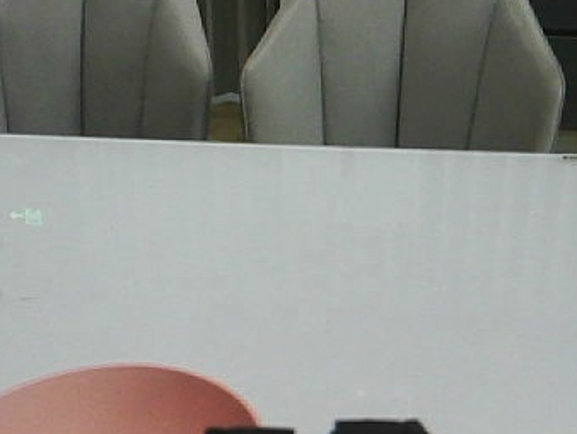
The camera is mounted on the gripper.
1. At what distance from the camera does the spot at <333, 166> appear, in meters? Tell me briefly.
Somewhere near 0.857 m.
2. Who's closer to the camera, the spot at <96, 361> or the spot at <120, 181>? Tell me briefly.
The nearer one is the spot at <96, 361>.
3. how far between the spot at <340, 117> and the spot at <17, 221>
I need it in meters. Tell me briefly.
That's roughly 0.715 m.
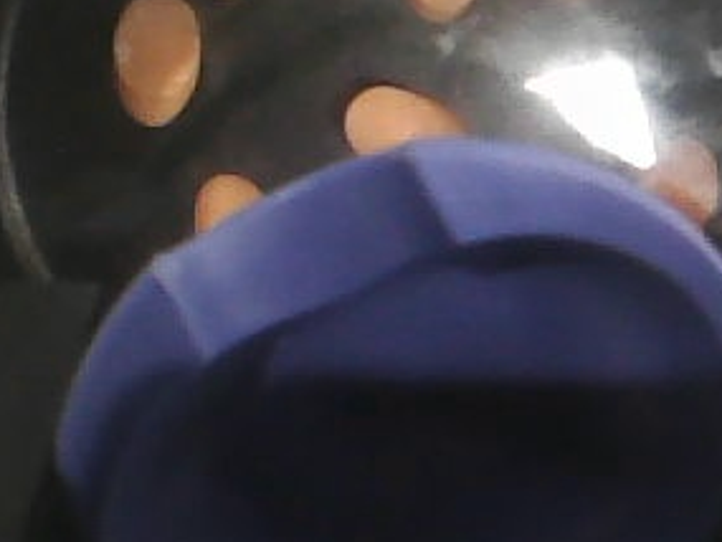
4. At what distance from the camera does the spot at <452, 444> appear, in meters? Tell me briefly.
Somewhere near 0.090 m.
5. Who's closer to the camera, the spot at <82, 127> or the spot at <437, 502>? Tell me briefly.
The nearer one is the spot at <437, 502>.
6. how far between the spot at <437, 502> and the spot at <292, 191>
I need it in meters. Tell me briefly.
That's roughly 0.028 m.
